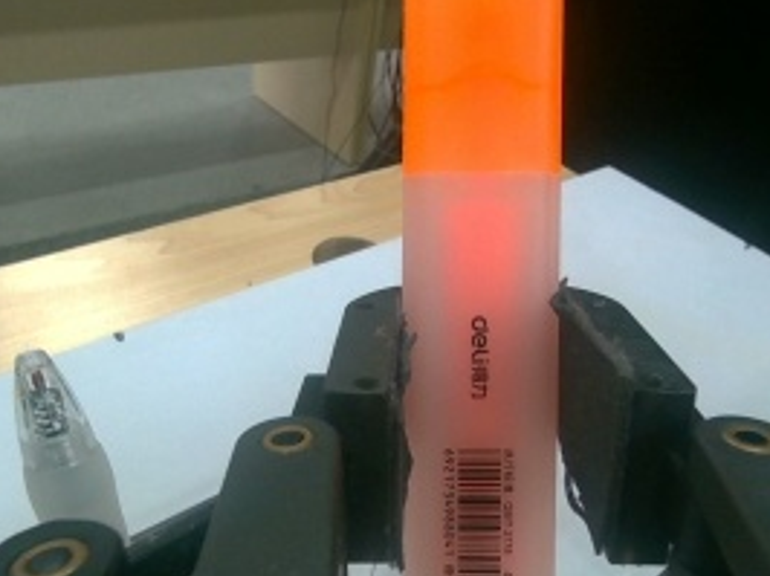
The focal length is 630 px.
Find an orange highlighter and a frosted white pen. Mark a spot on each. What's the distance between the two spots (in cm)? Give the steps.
Orange highlighter: at (484, 30), depth ≈ 9.1 cm
Frosted white pen: at (68, 470), depth ≈ 9.1 cm
Offset across the image ≈ 8.8 cm
Depth offset = 9.1 - 9.1 = 0.0 cm
Straight-line distance = sqrt(offset across the image^2 + depth offset^2) = sqrt(8.8^2 + 0.0^2) = 8.8 cm
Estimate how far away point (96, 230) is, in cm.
150.8
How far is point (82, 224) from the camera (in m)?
1.51
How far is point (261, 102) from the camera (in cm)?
223.3
